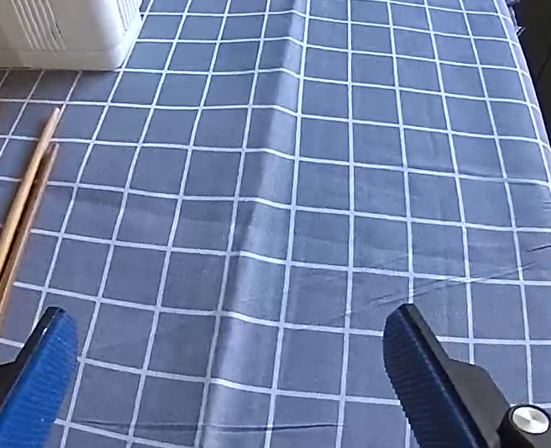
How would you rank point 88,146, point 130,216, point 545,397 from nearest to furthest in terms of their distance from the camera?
point 545,397
point 130,216
point 88,146

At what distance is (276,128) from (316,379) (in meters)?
0.122

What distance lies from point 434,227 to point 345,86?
93mm

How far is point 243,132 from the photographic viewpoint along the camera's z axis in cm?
24.9

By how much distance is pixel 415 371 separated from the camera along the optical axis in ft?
0.324

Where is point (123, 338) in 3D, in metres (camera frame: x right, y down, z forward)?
(-0.060, 0.047, 0.199)

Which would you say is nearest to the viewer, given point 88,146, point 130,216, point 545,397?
point 545,397

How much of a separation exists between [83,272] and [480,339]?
170 millimetres

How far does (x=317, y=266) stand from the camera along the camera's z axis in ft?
0.707

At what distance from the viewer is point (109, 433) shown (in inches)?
7.02

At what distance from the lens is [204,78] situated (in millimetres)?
273

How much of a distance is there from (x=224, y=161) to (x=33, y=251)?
0.325ft

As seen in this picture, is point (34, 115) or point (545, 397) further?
point (34, 115)

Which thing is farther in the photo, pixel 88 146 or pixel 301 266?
pixel 88 146

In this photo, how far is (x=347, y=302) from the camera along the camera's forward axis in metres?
0.207

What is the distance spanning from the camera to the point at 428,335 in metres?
0.100

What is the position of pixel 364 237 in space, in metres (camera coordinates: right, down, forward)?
(0.039, 0.006, 0.222)

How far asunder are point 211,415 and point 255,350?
3.1 cm

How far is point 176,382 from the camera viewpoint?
18.9 cm

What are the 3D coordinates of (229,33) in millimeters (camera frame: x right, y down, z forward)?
(-26, -113, 292)

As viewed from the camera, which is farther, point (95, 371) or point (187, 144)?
point (187, 144)

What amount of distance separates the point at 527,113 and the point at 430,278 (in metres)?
0.121

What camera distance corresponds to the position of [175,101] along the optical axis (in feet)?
0.865
